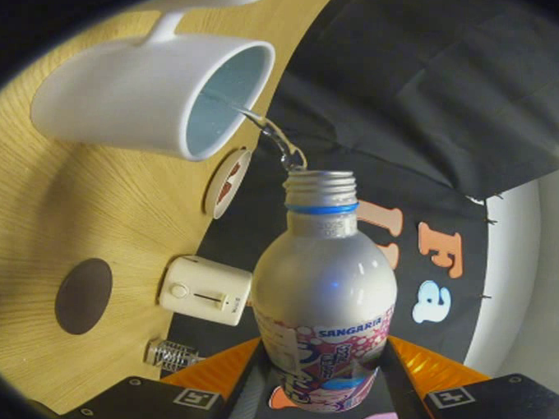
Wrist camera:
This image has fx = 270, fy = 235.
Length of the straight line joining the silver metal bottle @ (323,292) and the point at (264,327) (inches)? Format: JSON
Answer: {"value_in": 1.5}
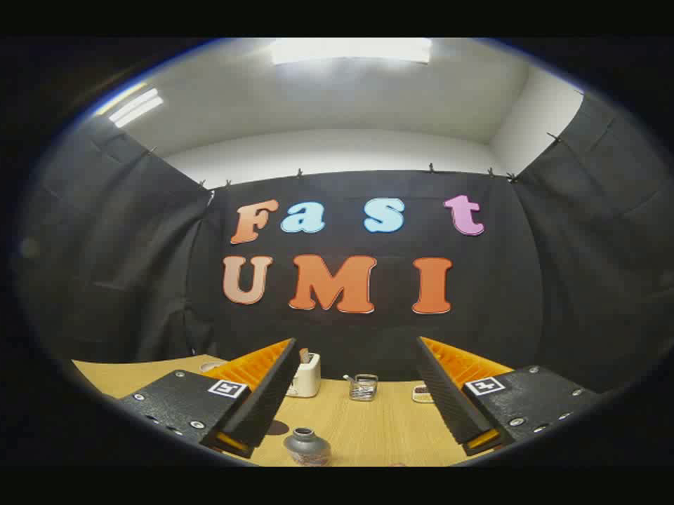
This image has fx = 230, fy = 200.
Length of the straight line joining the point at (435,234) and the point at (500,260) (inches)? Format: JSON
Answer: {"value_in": 13.3}
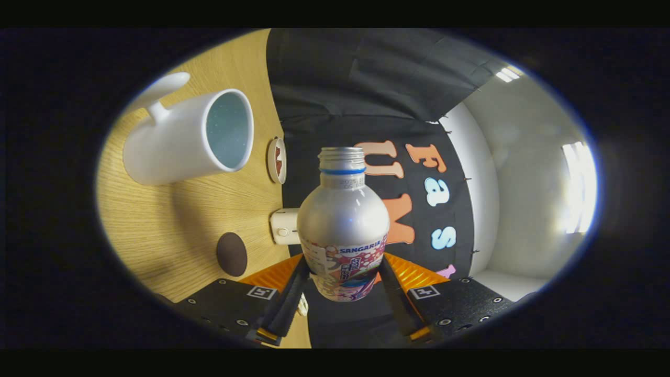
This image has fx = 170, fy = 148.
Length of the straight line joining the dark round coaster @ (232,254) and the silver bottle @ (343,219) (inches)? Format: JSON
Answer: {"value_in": 9.3}
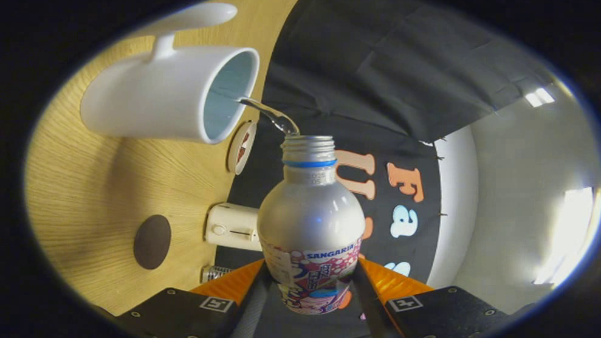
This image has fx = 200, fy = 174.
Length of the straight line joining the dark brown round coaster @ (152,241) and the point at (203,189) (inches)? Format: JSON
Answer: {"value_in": 8.7}
